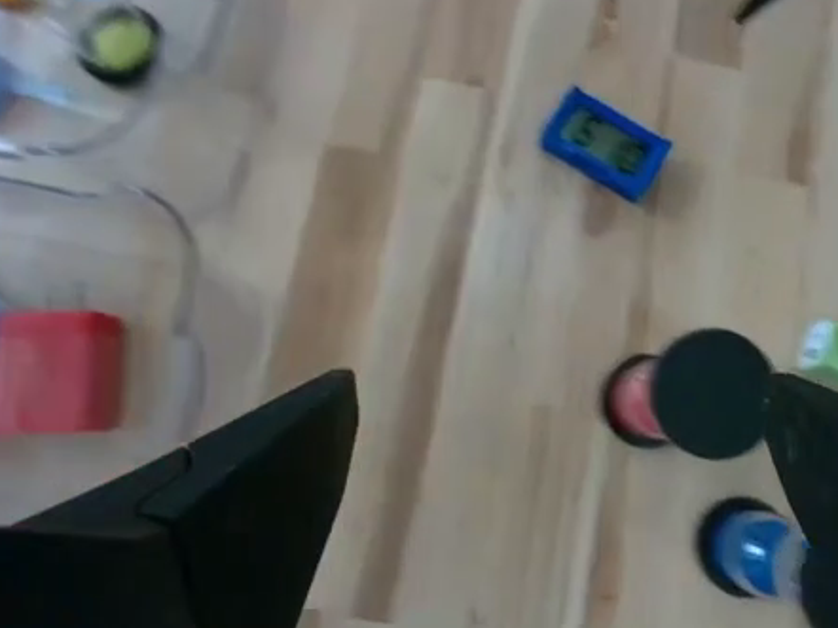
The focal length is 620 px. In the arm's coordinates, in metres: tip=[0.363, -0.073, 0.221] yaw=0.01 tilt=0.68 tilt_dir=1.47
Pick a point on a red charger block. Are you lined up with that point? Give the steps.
Red charger block: pixel (54, 348)
Going straight down, the gripper lands at: (490, 473)
Offset right in the image ≈ -0.200 m
Offset up in the image ≈ 0.052 m
Image right, in the arm's axes = (cos(yaw), sin(yaw)) = (cos(0.01), sin(0.01)) = (1.000, 0.010)
Image up, in the arm's axes = (-sin(yaw), cos(yaw)) = (-0.010, 1.000)
Move = offset right × image right + offset up × image up = -0.200 × (1.000, 0.010) + 0.052 × (-0.010, 1.000) = (-0.201, 0.050) m
Target = tip + move = (0.363, -0.073) + (-0.201, 0.050) = (0.162, -0.023) m
Distance to move = √((-0.201)² + 0.050²) = 0.207 m
Lined up (within 0.02 m)? 0.207 ≥ 0.02, so no
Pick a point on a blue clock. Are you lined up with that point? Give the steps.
Blue clock: pixel (594, 137)
Going straight down, the gripper lands at: (490, 473)
Offset right in the image ≈ 0.052 m
Offset up in the image ≈ 0.170 m
Image right, in the arm's axes = (cos(yaw), sin(yaw)) = (cos(0.01), sin(0.01)) = (1.000, 0.010)
Image up, in the arm's axes = (-sin(yaw), cos(yaw)) = (-0.010, 1.000)
Move = offset right × image right + offset up × image up = 0.052 × (1.000, 0.010) + 0.170 × (-0.010, 1.000) = (0.050, 0.171) m
Target = tip + move = (0.363, -0.073) + (0.050, 0.171) = (0.413, 0.098) m
Distance to move = √(0.050² + 0.171²) = 0.178 m
Lined up (within 0.02 m)? 0.178 ≥ 0.02, so no
